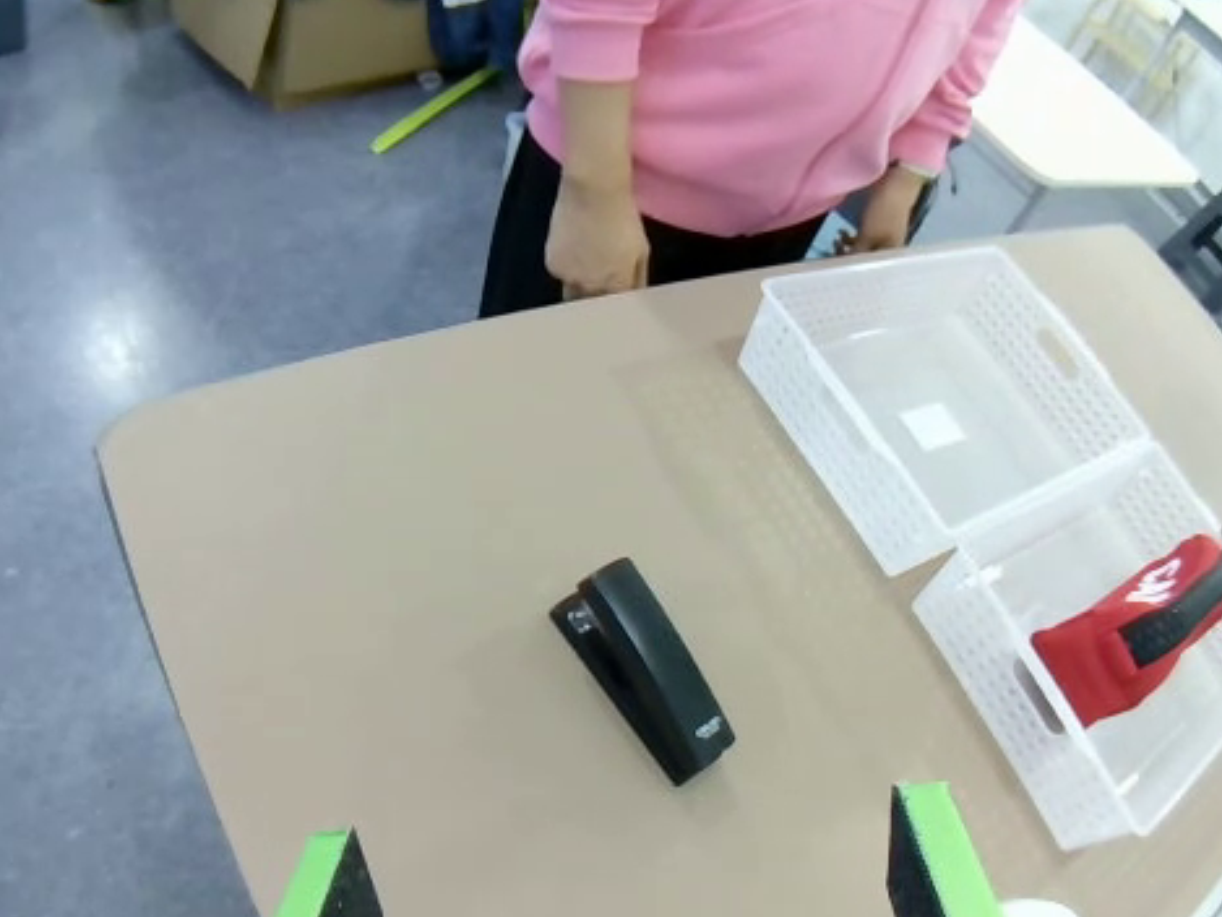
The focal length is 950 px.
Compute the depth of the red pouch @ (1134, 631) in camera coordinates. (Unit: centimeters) 50.8
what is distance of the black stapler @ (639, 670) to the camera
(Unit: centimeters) 46.8
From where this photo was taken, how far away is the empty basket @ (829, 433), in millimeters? 597
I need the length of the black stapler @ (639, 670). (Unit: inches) 4.5
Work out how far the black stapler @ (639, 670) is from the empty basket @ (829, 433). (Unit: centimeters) 23.3
